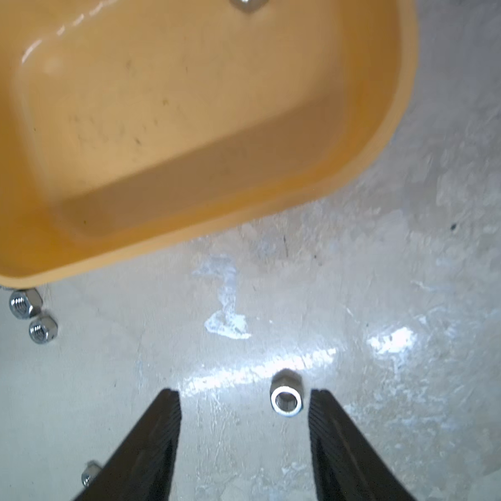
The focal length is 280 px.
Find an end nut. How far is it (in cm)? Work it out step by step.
Position in the image: (25, 299)
Opposite edges: (9, 306), (42, 302)
Size in pixels = sqrt((42 - 9)**2 + (306 - 302)**2) = 33 px
Physical size ~ 2.9 cm
Depth = focal length * physical size / size in pixels = 280 * 2.9 / 33 = 24.6 cm
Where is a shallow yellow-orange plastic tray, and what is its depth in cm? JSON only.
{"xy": [111, 127], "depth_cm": 19.6}
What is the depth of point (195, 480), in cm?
23.0
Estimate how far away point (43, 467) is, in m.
0.27
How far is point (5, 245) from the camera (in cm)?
17.5
